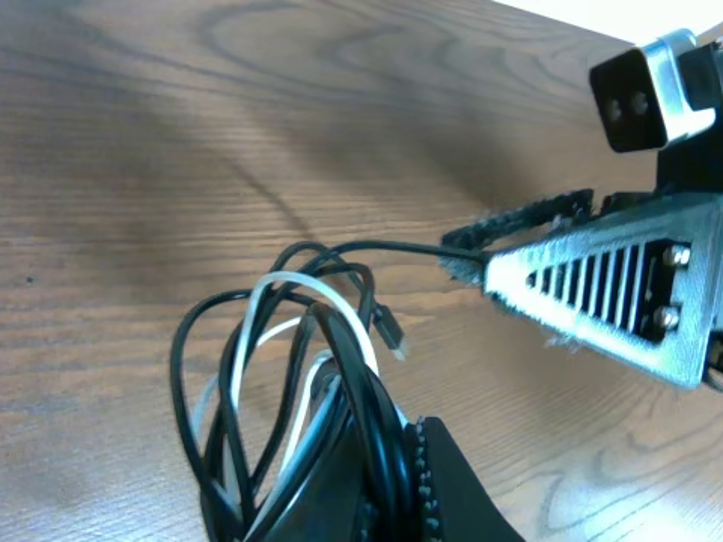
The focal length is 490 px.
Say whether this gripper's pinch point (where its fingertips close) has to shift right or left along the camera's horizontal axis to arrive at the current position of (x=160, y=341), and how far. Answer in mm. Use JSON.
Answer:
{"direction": "left", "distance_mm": 130}

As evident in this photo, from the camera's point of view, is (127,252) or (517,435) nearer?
(127,252)

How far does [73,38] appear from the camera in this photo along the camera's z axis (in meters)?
0.324

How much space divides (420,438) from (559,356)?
470 mm

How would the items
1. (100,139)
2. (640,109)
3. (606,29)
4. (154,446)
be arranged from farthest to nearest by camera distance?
(606,29)
(100,139)
(154,446)
(640,109)

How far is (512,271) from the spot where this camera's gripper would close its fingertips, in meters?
0.085

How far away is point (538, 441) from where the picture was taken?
18.17 inches

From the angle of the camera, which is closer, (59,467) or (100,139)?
(59,467)

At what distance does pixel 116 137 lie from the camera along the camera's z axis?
1.064 ft

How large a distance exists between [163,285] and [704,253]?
0.957 ft

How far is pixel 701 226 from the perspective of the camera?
0.148 m

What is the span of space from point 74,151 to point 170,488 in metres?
0.212

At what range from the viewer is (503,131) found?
531mm

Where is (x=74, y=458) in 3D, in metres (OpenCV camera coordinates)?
(-0.156, 0.103, 0.278)

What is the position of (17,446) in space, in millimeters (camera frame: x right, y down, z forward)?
(-179, 92, 267)

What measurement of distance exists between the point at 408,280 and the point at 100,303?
23.0 cm

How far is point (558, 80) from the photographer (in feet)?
2.002

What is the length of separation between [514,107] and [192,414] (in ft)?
1.515

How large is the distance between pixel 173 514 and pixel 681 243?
0.987 feet

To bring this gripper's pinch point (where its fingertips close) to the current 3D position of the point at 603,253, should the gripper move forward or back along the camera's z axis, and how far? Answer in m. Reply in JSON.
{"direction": "forward", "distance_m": 0.062}

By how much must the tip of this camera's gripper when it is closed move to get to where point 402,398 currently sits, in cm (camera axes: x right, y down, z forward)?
(2.8, 6.9, 29.8)

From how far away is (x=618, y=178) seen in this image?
641mm

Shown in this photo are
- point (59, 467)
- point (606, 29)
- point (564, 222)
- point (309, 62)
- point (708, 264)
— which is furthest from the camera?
point (606, 29)

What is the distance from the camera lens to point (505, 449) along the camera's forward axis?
438 mm

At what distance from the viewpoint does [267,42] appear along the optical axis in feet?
1.304

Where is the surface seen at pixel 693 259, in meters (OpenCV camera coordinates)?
(0.108, -0.004, 0.150)

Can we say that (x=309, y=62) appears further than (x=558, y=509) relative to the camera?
No
